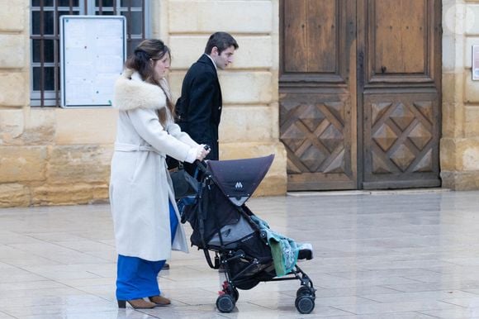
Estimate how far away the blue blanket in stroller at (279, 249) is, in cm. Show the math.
Opposite edges: (254, 214), (281, 276)
Actual size ≈ 40.8 cm
Size in the image = sqrt((281 - 254)^2 + (276 - 214)^2) = 68 px
Focal length ≈ 2210 px
Distance from the camera = focal length * actual size / size in the image = 2210 * 40.8 / 68 = 1326.0 cm
